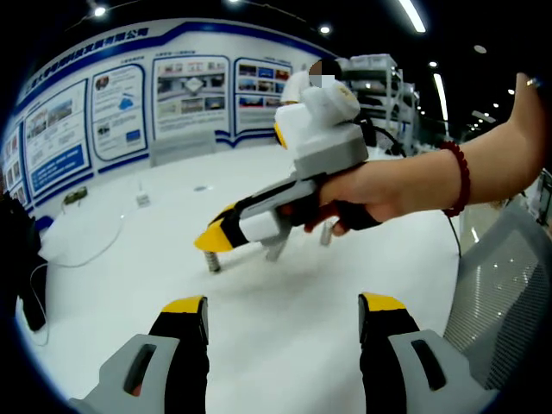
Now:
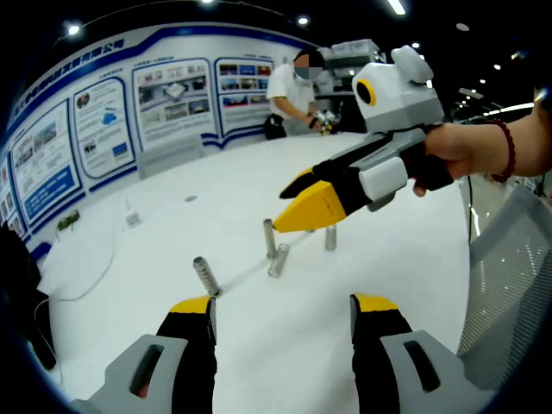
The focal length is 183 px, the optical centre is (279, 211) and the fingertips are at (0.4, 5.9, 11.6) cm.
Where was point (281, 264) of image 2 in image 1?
[278, 252]
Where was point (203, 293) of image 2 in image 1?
[204, 270]
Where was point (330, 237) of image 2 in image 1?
[326, 234]
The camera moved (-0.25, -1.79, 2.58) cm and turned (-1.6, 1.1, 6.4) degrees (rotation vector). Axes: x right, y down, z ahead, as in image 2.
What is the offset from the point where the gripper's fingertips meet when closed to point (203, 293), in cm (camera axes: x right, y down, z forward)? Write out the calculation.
In image 1: (204, 270)
Lens distortion: too large to triangulate
Depth ≈ 19.6 cm
Right of the camera ≈ -9.3 cm
Down from the camera ≈ 10.2 cm
Offset = (right, down, depth) - fingertips = (-9.3, 10.2, 19.6) - (0.4, 5.9, 11.6) = (-9.7, 4.3, 8.0) cm
Would closing now pinch that exact spot? no
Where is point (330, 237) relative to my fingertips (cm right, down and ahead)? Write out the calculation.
In image 1: (326, 234)
Lens distortion: too large to triangulate
Depth ≈ 25.3 cm
Right of the camera ≈ 7.3 cm
Down from the camera ≈ 3.8 cm
Offset = (right, down, depth) - fingertips = (7.3, 3.8, 25.3) - (0.4, 5.9, 11.6) = (6.9, -2.1, 13.7) cm
Would closing now pinch that exact spot? no
